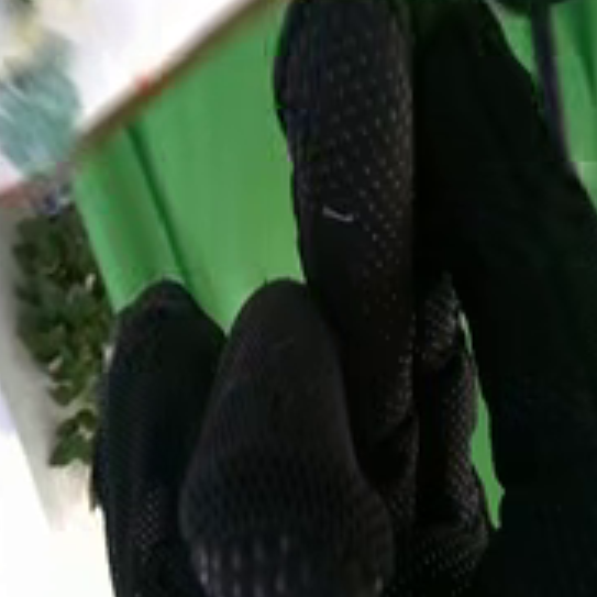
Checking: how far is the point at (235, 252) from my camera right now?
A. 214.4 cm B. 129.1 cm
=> B
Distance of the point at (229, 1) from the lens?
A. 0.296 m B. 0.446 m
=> A
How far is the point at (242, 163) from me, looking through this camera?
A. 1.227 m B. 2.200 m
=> A
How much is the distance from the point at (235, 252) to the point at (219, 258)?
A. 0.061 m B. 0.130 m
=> A
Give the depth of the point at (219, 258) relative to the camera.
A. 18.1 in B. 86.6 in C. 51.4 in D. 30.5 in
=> C
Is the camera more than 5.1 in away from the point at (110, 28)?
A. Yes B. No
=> A
